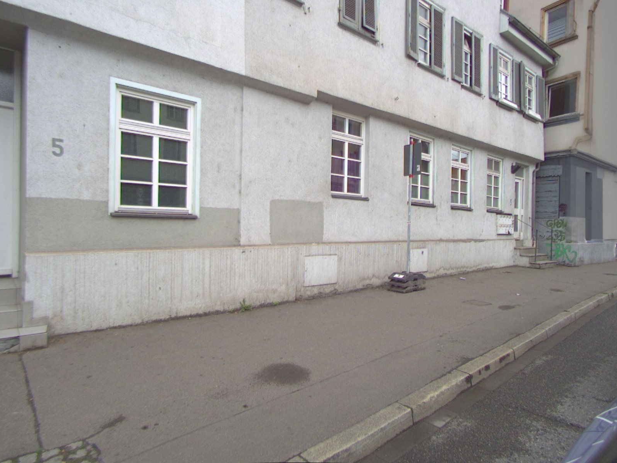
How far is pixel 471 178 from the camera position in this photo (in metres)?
11.1

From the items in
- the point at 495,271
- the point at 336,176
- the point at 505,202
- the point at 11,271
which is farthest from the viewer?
the point at 505,202

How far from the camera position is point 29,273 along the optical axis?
13.5 ft

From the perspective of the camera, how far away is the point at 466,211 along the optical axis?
10739 mm

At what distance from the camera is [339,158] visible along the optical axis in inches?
312

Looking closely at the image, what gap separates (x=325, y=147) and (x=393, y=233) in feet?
8.72

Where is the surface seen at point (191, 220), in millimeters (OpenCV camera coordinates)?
(-1691, -151, 5496)

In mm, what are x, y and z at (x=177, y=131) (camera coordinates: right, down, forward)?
(-1876, -1374, 5419)

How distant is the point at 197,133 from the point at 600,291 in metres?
8.59

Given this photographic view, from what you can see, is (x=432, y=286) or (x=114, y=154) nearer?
(x=114, y=154)

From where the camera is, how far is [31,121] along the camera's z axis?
4258 mm

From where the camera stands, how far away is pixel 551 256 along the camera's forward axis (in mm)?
14157

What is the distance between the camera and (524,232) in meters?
13.7

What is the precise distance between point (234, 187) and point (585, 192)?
1314cm

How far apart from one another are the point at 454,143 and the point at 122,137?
27.7 feet

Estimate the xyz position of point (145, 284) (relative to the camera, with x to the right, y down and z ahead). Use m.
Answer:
(-2.11, 0.66, 4.93)

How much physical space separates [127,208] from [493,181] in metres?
10.8

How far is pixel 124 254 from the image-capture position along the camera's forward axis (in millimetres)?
4773

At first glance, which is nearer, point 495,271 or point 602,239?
point 495,271

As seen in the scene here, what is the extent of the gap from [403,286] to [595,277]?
20.1 feet

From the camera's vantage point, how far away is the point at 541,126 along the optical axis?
13.5m

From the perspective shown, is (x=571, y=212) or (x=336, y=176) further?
(x=571, y=212)

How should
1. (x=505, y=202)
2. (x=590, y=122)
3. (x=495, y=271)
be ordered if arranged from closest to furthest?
(x=495, y=271), (x=505, y=202), (x=590, y=122)
